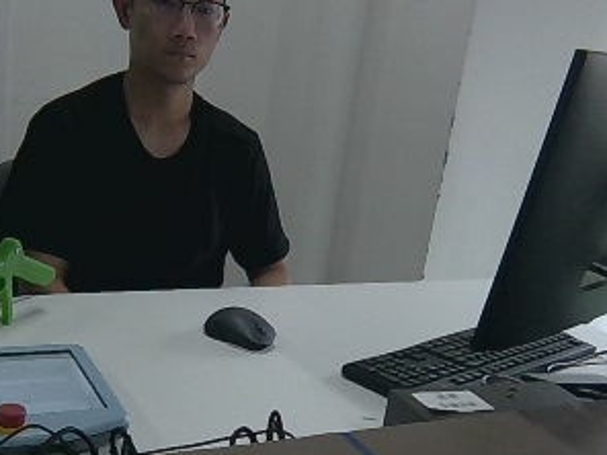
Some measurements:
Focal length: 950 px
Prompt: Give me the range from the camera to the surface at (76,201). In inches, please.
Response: The distance from the camera to the surface at (76,201) is 65.5in.

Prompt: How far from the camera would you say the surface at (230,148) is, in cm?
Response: From the lens, the surface at (230,148) is about 181.6cm away.

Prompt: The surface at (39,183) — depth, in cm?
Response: The distance between the lens and the surface at (39,183) is 165.0cm.

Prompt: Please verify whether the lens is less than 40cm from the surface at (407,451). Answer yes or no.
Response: No

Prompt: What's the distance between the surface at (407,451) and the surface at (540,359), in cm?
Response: In the real scene, the surface at (407,451) and the surface at (540,359) are separated by 60.8cm, point to point.

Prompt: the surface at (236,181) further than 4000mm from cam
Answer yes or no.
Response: No

